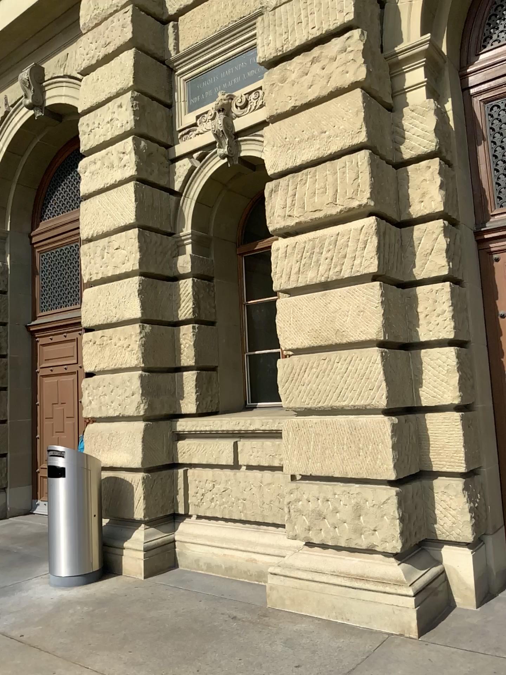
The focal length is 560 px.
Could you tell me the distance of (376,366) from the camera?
4.28 m

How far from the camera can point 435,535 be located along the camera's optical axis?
4.41 m

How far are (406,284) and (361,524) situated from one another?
1.87 meters

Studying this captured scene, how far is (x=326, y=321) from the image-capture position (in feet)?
14.5

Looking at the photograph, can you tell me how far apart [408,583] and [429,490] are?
0.84 meters

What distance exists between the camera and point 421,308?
446 cm

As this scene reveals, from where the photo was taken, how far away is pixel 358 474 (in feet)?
13.9

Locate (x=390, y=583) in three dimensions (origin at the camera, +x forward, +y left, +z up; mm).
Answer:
(3844, -946, -1728)

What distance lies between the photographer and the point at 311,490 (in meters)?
4.35

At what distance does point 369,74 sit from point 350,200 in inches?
40.7

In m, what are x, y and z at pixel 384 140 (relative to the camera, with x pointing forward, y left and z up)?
(4.51, -1.07, 1.53)

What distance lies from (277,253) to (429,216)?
126cm

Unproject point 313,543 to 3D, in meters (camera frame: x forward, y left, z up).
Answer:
(4.40, -0.48, -1.67)

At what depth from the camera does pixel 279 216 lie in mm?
4598

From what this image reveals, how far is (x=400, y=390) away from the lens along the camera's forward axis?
438 cm

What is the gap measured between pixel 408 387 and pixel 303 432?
0.90 m

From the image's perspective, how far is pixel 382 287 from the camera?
445cm
